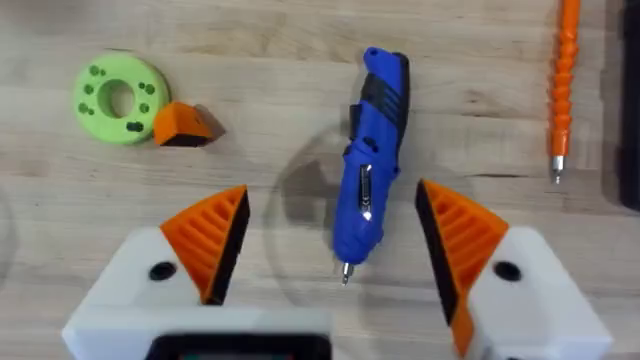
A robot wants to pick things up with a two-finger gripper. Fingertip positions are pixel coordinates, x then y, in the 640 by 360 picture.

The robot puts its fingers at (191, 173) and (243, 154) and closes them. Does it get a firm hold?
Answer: No

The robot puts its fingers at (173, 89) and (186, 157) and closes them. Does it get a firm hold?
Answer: Yes

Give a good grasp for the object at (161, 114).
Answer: [[152, 139], [204, 120]]

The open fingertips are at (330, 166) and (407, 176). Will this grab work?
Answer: Yes

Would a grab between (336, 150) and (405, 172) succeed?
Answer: Yes

